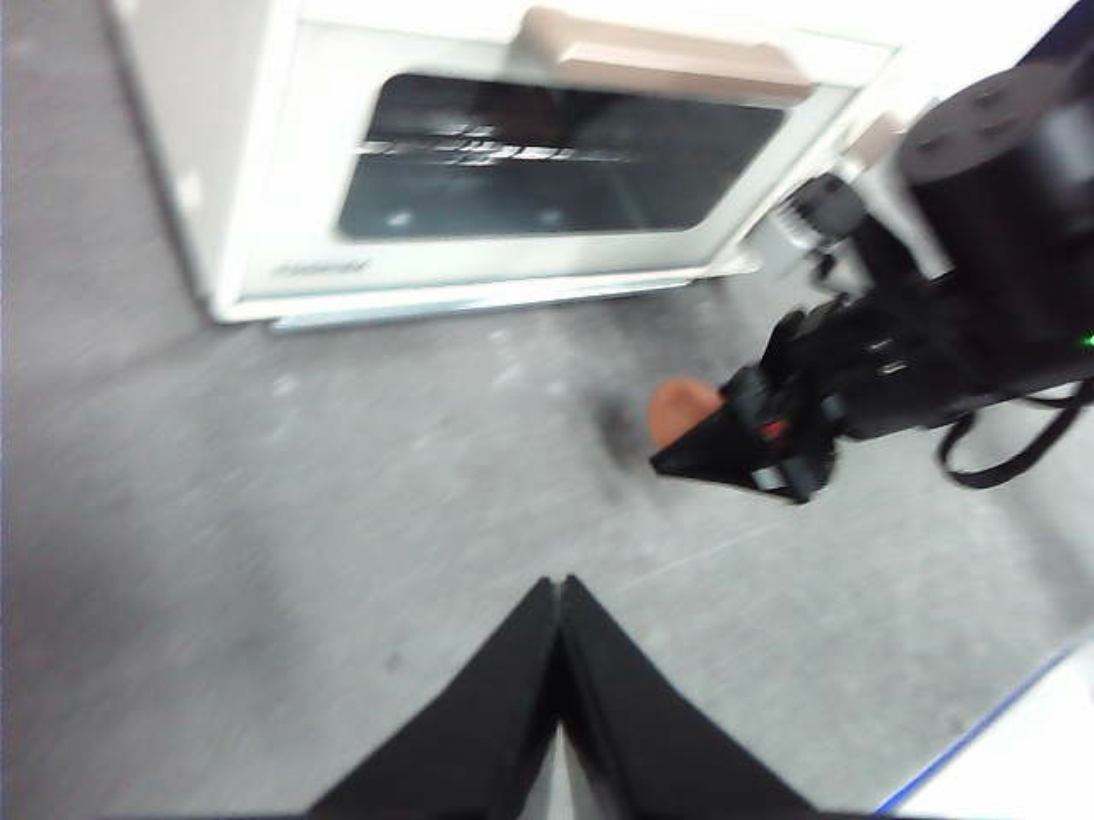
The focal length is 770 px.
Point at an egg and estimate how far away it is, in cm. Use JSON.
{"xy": [684, 409], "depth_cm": 40.8}
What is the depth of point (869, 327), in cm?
32.4
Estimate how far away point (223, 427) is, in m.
0.339
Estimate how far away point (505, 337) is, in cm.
44.2
